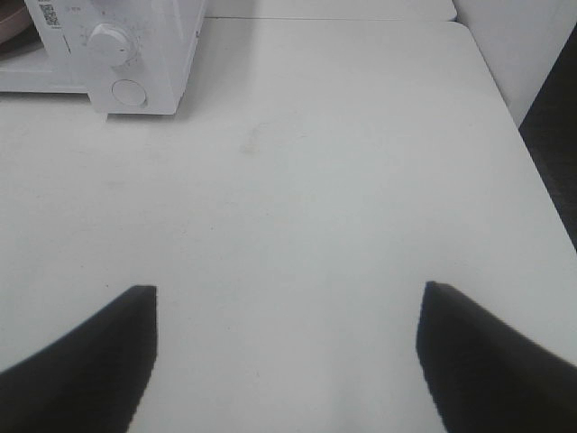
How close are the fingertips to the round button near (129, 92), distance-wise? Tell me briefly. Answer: Close to 43.2 cm.
